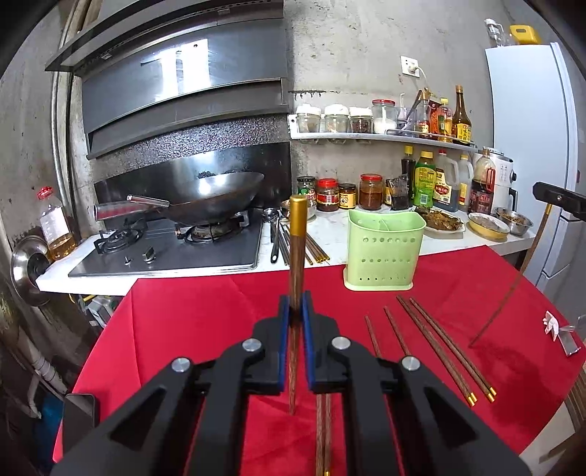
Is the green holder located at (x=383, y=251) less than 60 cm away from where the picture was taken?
Yes.

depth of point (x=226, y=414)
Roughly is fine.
Approx. 5 cm.

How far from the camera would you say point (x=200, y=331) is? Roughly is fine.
Approx. 34 cm.

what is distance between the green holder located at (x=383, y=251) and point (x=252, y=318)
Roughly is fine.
Approx. 25 cm.

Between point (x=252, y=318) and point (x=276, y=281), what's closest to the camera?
Point (x=252, y=318).

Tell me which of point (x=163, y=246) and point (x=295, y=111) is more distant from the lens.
Point (x=295, y=111).

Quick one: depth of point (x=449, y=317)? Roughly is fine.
Approx. 32 cm.

